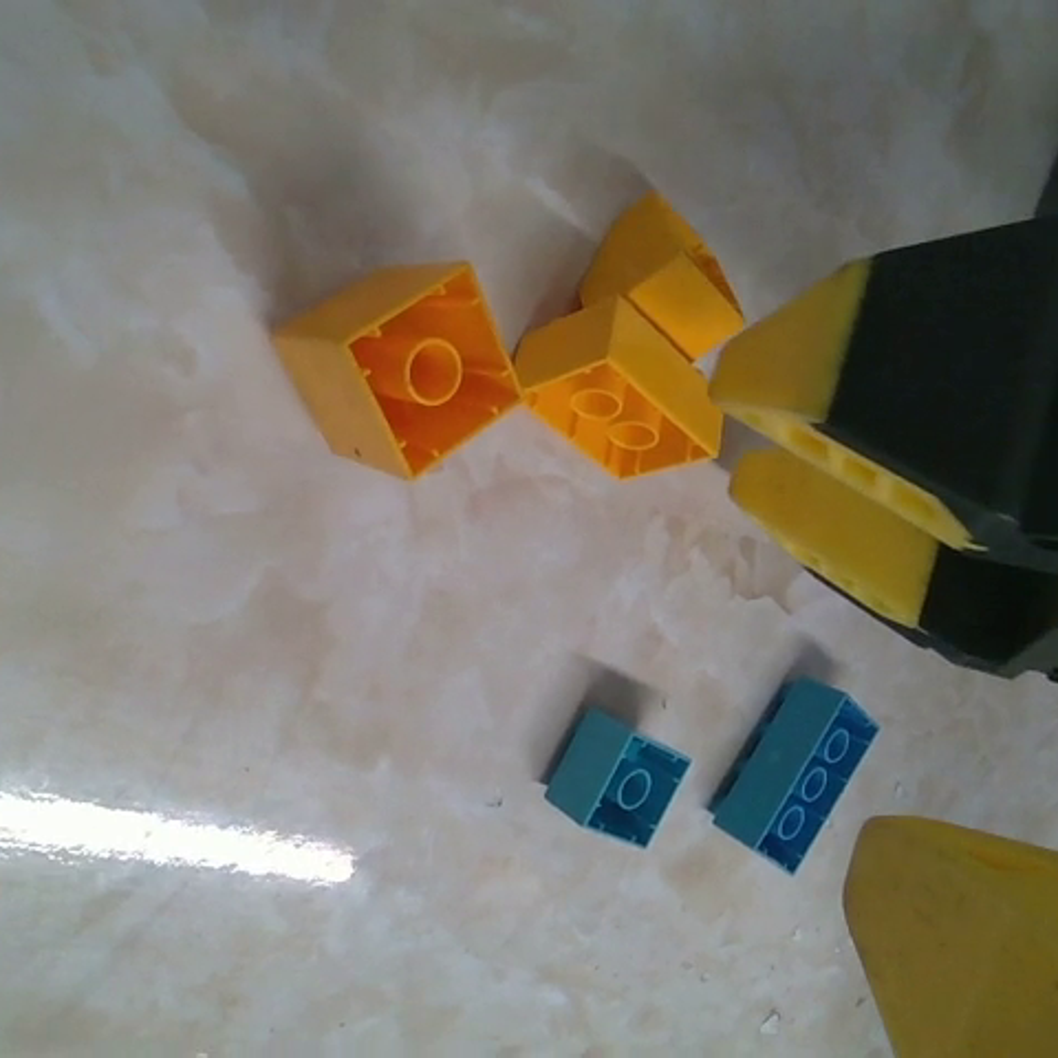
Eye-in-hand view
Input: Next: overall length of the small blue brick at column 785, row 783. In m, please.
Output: About 0.062 m.
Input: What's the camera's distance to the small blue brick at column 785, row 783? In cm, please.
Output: About 29.9 cm.
